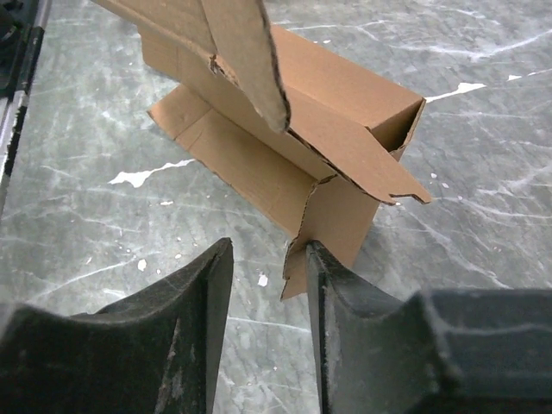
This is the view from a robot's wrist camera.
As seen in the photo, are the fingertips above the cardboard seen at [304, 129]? no
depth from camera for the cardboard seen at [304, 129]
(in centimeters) about 12.0 cm
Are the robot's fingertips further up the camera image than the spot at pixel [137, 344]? yes
